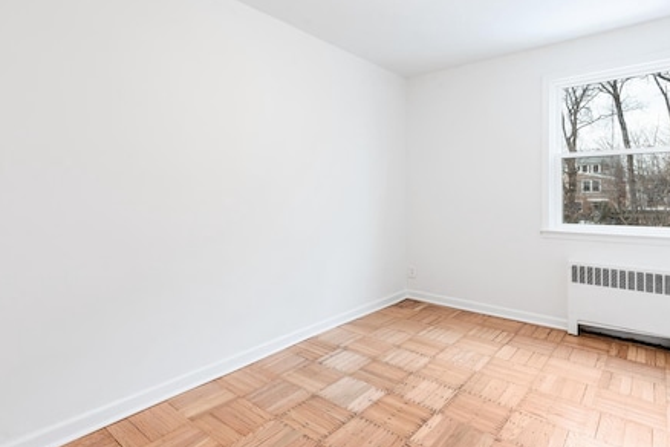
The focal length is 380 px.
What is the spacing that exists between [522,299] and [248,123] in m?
2.95

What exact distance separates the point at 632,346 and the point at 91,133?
403cm

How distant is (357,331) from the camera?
11.3 feet

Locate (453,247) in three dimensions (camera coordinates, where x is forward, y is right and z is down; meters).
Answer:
(4.07, 1.25, 0.23)

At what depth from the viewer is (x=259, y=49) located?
274cm

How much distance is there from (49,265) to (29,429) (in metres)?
0.75

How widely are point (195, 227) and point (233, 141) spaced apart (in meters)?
0.65

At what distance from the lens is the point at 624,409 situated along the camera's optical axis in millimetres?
2246

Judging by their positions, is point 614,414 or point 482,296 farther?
point 482,296

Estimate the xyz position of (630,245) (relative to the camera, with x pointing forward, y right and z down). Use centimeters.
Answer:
(311, 238, 16)

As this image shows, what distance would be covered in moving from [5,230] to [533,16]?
140 inches

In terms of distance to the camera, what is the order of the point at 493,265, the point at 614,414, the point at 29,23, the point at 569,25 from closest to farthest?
the point at 29,23 → the point at 614,414 → the point at 569,25 → the point at 493,265

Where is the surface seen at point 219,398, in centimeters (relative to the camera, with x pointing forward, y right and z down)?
(237, -70, 104)

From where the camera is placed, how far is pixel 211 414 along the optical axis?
7.26 ft

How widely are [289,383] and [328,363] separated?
1.20ft

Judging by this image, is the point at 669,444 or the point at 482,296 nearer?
the point at 669,444

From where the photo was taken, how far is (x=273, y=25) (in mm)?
2812

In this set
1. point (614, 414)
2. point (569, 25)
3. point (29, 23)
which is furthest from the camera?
point (569, 25)

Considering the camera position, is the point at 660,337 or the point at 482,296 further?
the point at 482,296

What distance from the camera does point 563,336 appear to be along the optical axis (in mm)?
3316

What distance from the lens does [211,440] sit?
6.54 feet

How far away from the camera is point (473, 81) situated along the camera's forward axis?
379 centimetres

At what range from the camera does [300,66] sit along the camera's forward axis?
3068 millimetres
